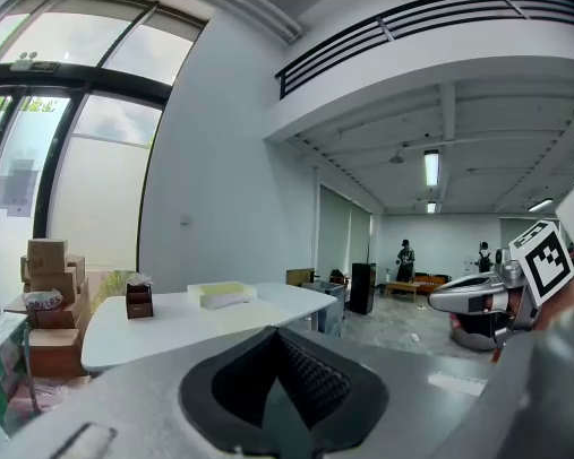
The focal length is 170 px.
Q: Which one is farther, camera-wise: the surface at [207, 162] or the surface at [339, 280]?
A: the surface at [339, 280]
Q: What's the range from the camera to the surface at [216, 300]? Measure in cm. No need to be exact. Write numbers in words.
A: seventy-eight centimetres
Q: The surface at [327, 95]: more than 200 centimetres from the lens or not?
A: no
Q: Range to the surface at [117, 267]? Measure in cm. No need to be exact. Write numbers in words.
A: one hundred eleven centimetres
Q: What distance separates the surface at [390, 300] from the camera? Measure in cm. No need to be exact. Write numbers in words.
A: four hundred eleven centimetres
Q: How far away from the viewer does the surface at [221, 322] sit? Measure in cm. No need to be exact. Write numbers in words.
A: fifty-five centimetres
